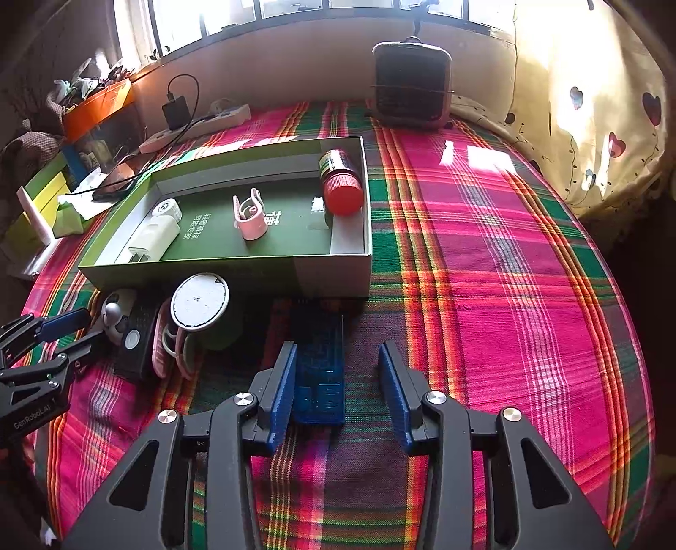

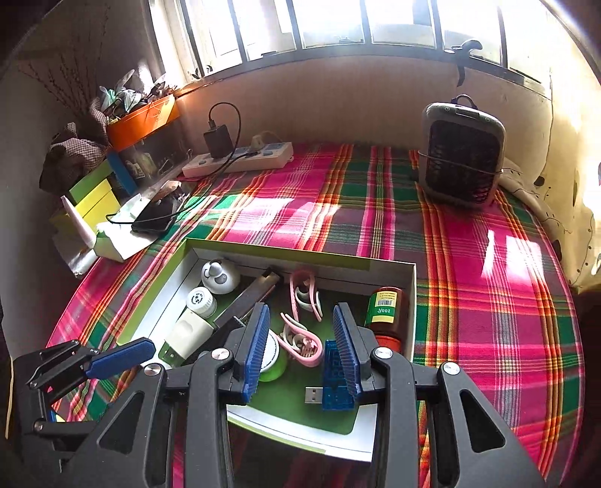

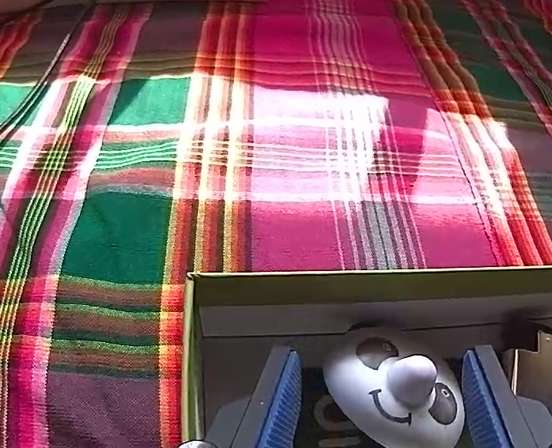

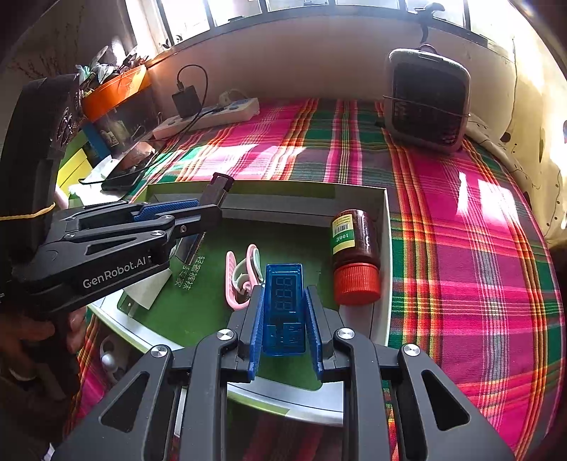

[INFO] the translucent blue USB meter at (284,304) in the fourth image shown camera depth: 11.4 cm
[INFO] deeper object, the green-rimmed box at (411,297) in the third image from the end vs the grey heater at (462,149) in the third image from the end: the grey heater
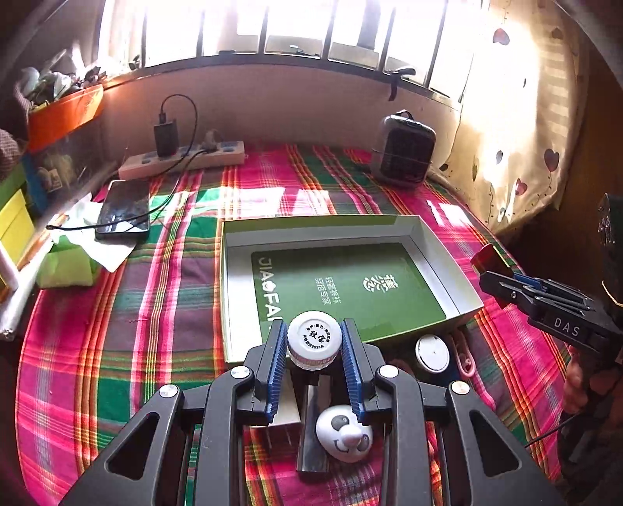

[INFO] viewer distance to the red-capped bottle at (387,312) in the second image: 15.0 cm
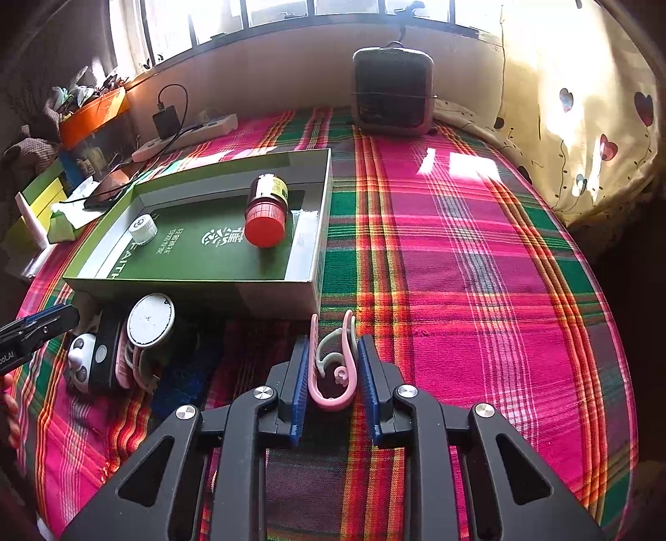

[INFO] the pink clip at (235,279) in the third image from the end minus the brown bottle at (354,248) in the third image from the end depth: 2.2 cm
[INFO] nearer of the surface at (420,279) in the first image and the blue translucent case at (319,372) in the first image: the blue translucent case at (319,372) in the first image
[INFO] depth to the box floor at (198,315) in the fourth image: 14.4 cm
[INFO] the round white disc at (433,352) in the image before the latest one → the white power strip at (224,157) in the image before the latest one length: 43.0 cm
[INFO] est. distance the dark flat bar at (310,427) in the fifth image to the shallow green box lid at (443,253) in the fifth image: 23.3 cm
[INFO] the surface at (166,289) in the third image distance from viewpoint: 16.1 cm
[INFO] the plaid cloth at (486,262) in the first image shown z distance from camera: 16.0 cm
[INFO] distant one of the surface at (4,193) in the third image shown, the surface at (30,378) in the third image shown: the surface at (4,193) in the third image shown
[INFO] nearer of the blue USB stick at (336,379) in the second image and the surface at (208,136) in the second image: the blue USB stick at (336,379) in the second image
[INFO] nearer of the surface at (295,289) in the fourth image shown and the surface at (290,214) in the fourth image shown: the surface at (295,289) in the fourth image shown
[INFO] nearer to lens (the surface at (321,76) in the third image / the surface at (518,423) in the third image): the surface at (518,423) in the third image
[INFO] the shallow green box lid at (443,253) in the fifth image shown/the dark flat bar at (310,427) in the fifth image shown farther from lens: the shallow green box lid
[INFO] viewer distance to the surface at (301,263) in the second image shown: 21.2 cm
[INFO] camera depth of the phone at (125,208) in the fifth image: 24.8 cm
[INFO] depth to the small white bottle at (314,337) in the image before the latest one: 11.1 cm
